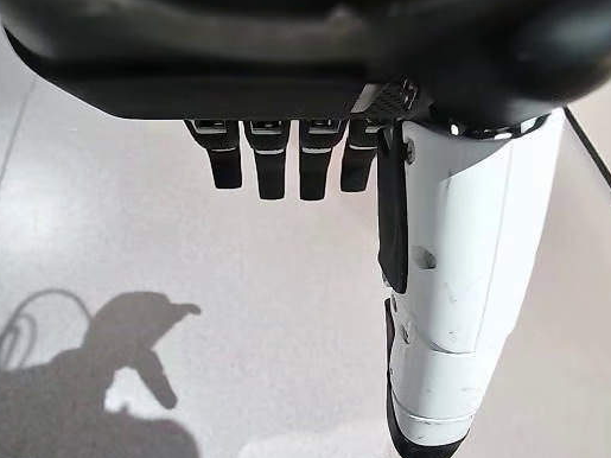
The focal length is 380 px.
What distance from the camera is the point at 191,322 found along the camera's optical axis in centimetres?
56.9

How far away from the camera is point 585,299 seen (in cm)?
87.7

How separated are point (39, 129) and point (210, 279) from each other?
35.7 centimetres

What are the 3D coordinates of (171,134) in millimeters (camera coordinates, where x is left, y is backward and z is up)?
(236, -670, 166)

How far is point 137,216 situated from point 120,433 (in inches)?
11.82

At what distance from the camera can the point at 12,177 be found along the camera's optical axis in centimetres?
55.3

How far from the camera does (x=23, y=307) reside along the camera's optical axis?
0.496 metres

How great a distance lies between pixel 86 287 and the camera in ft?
1.753

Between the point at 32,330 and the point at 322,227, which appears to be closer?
the point at 32,330

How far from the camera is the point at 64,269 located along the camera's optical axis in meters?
0.533

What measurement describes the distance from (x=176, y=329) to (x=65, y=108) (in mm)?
406

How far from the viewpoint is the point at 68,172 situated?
58.5 centimetres

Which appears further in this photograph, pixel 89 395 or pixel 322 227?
pixel 322 227

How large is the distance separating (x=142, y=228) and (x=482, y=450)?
673mm

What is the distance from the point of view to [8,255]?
0.513 metres

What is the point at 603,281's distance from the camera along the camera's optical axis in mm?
914

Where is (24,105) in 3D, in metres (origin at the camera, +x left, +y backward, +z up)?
(0.448, -0.600, 0.198)

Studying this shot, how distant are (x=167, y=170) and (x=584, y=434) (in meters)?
0.913

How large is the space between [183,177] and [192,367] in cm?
30.5

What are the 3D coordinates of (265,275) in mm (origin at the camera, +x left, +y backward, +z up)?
(67, -633, -77)
